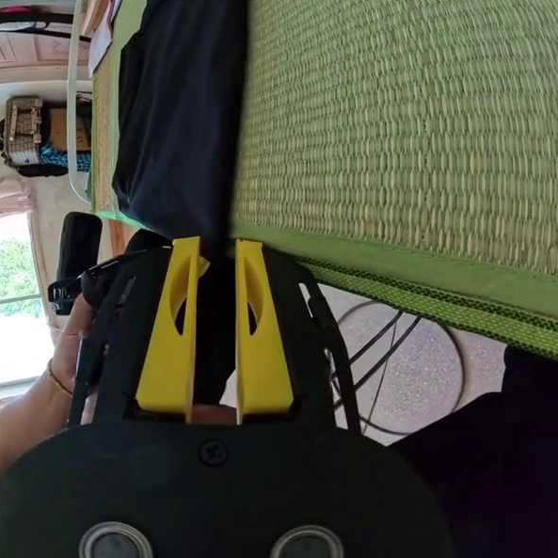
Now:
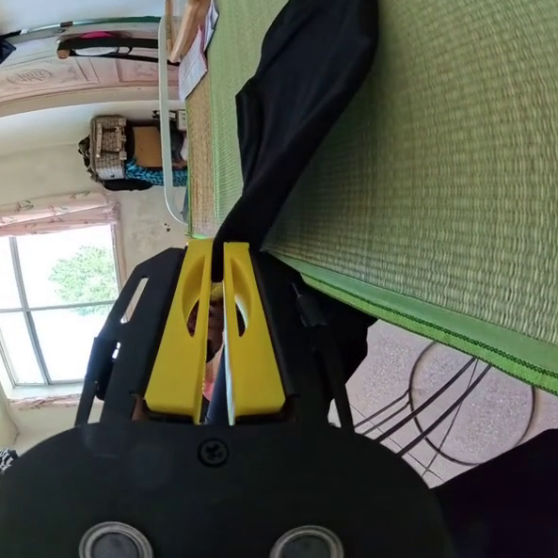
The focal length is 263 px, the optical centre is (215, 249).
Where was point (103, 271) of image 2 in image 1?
[26, 267]
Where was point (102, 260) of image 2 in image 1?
[24, 255]
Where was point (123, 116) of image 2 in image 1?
[40, 96]
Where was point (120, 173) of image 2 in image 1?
[35, 158]
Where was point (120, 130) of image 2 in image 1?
[36, 111]
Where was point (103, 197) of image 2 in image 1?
[18, 184]
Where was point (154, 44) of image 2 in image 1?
[70, 19]
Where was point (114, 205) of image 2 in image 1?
[29, 192]
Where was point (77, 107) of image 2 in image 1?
out of view
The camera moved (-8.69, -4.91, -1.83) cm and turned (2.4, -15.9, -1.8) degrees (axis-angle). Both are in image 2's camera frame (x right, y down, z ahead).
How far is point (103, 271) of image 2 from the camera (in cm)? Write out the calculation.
Same point in image 1: (26, 267)
Lens distortion: too large to triangulate
Depth ≈ 364.8 cm
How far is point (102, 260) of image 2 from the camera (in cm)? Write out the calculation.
Same point in image 1: (24, 255)
Lens distortion: too large to triangulate
Depth ≈ 361.0 cm
